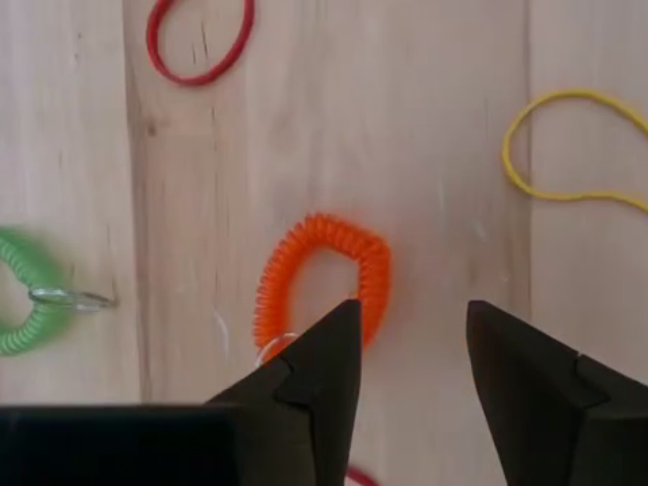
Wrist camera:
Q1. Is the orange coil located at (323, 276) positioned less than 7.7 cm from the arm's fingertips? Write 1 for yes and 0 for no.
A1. 1

